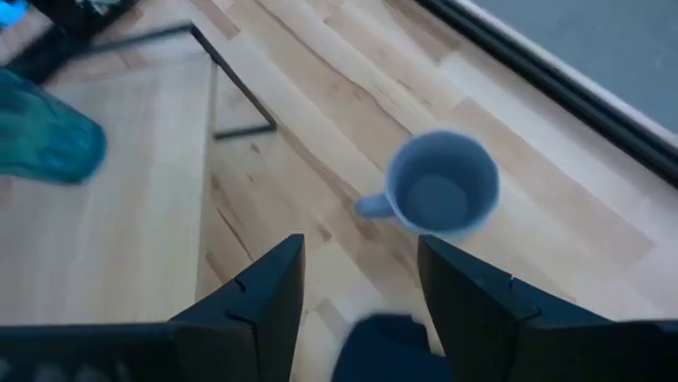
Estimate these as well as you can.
- How is the handle positioned relative to the gripper's fingertips? Answer with x, y, z in cm, where the camera axes are x right, y up, z backward.
= (2.0, 0.5, -18.4)
- State the position of the pale periwinkle-blue plastic cup relative to the fingertips of the gripper as x, y, z values in cm, with the camera axes being x right, y up, z backward.
= (9.4, 1.2, -24.8)
